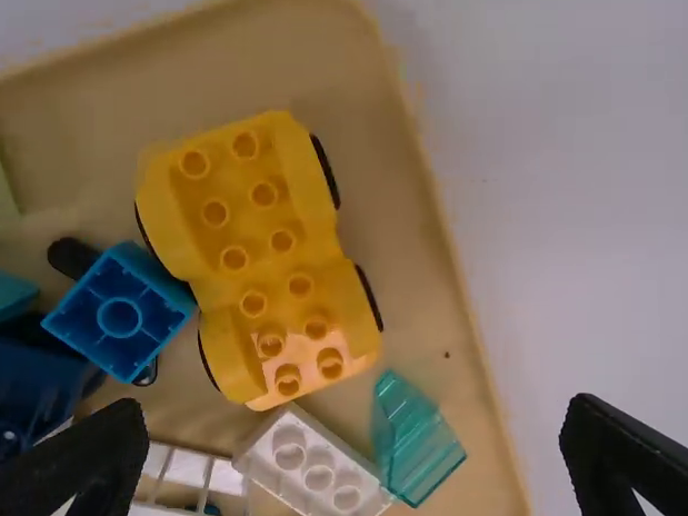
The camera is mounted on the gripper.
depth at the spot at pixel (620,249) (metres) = 0.192
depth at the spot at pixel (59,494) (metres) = 0.069
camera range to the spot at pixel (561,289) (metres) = 0.192
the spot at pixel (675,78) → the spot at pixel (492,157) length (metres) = 0.087
